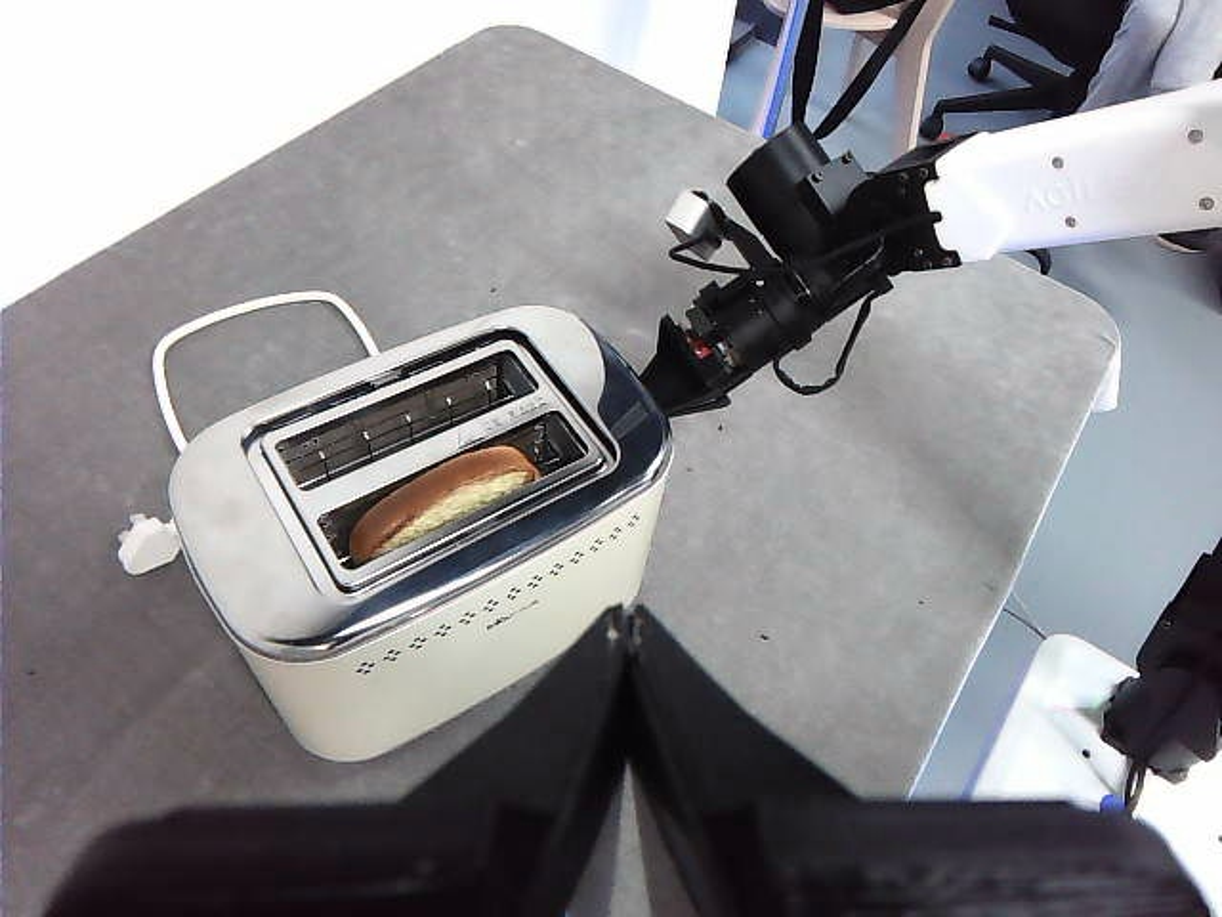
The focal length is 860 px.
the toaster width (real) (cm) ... 24.3
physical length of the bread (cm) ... 9.7
